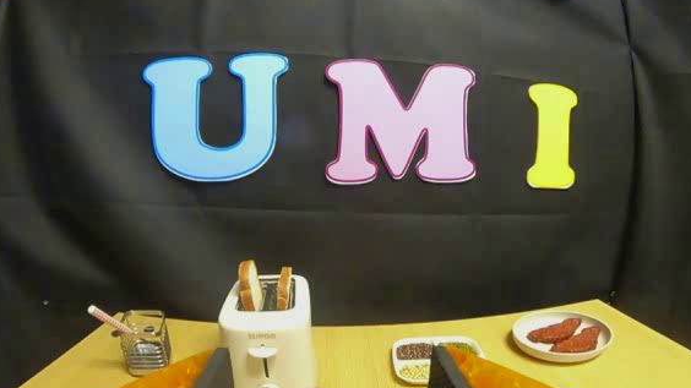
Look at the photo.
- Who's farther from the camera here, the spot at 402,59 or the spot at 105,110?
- the spot at 402,59
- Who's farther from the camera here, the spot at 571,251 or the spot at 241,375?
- the spot at 571,251
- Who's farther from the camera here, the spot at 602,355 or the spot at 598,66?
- the spot at 598,66
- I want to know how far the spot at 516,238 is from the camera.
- 94.7 cm
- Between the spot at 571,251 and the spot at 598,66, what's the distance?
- 64.6 cm
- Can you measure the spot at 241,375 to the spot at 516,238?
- 75.7 cm
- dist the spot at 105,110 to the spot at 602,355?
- 115.4 cm
